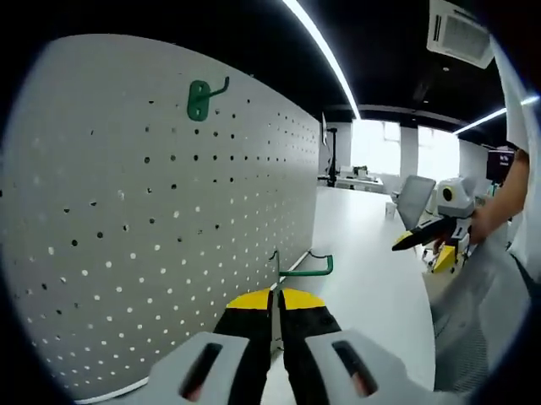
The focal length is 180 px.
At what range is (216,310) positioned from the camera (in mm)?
213

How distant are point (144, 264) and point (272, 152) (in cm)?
23.3

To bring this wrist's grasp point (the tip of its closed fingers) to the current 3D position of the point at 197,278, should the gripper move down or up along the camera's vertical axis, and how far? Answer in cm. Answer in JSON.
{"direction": "down", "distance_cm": 3.2}

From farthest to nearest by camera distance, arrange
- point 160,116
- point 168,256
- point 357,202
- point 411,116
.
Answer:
point 411,116
point 357,202
point 168,256
point 160,116

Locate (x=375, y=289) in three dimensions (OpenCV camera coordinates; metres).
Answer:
(0.231, 0.188, 0.321)

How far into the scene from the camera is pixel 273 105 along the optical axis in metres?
0.251

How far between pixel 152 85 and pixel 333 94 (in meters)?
4.668

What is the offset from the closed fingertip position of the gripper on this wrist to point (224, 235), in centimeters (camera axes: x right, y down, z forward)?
(-5.6, -1.4, 8.7)

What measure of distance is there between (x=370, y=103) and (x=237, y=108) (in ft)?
17.247

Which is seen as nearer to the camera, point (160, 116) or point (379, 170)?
point (160, 116)

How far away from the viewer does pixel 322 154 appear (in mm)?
5171

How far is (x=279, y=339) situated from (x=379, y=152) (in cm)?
571.8

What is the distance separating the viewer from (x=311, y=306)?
0.252 ft

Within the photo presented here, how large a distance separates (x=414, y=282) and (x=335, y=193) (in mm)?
1314

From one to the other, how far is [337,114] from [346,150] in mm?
1262

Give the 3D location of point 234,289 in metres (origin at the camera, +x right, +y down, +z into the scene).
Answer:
(-0.056, 0.125, 0.242)

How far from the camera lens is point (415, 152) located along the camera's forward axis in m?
3.955

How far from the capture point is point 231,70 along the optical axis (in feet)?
0.543

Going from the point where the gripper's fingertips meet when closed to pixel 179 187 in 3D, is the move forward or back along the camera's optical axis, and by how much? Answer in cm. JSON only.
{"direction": "forward", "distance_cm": 2.6}

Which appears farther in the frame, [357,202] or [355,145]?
[355,145]

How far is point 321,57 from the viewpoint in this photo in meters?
2.173

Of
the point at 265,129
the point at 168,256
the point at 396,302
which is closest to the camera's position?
the point at 168,256

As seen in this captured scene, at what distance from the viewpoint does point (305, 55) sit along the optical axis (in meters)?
2.162

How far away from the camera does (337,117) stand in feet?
16.545

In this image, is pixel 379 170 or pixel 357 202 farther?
pixel 379 170

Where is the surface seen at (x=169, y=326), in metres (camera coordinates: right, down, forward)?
(-0.118, 0.138, 0.145)

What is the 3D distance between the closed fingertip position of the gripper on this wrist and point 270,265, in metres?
0.209
